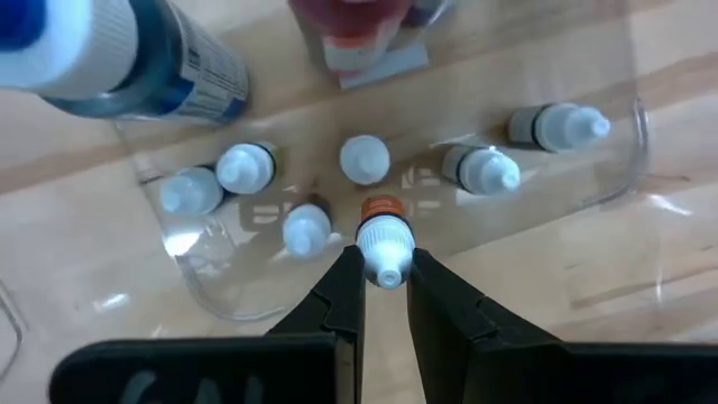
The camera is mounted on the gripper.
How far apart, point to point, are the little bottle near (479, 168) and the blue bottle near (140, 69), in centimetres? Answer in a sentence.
The straight-line distance between the little bottle near (479, 168) and the blue bottle near (140, 69) is 10.3 cm.

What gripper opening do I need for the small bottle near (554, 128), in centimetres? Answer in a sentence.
A grasp on the small bottle near (554, 128) requires a jaw opening of about 1.7 cm.

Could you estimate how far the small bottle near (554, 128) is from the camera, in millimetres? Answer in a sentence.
The z-distance from the camera to the small bottle near (554, 128) is 131 mm.

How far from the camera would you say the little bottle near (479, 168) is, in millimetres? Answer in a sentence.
From where the picture was taken, the little bottle near (479, 168) is about 127 mm away.

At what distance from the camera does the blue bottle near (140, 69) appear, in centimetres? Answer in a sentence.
The distance from the camera to the blue bottle near (140, 69) is 7.8 cm.

